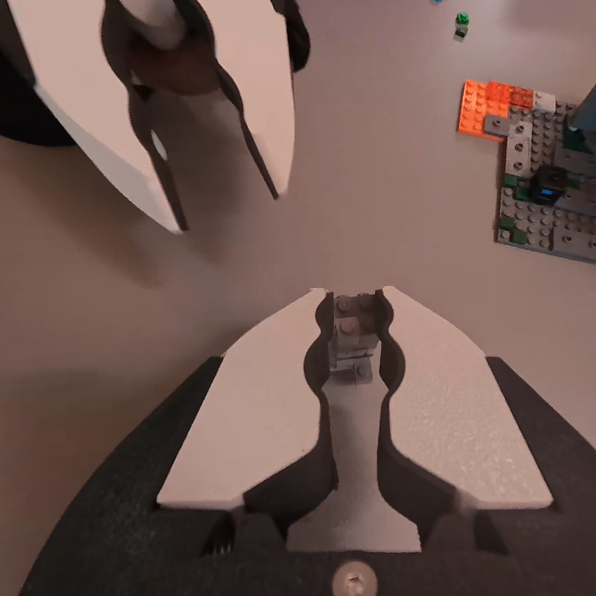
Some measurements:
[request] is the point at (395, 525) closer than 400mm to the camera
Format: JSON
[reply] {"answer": true}
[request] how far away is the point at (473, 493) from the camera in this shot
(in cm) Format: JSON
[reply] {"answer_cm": 5.8}
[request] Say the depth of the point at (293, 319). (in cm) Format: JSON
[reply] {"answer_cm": 11.0}
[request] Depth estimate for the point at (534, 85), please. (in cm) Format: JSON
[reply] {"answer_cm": 26.5}
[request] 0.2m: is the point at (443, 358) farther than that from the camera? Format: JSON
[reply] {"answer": false}
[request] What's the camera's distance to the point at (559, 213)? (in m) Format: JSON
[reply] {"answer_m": 0.215}
